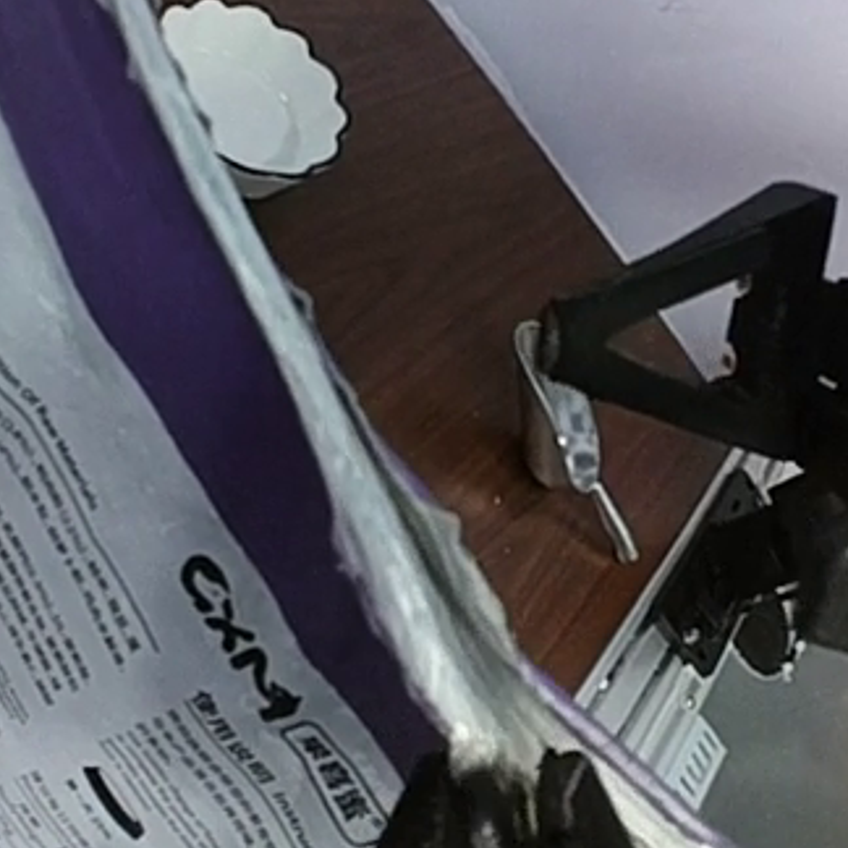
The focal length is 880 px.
does the tool need to go right to center on the bag at (3, 469)
Answer: No.
How far ahead of the fingertips is the bag at (3, 469), measured along the gripper's pointing direction?
Answer: 0.059 metres.
How much should the hand move up or down, in its own frame, to line up with the bag at (3, 469)?
Answer: 0.003 metres up.
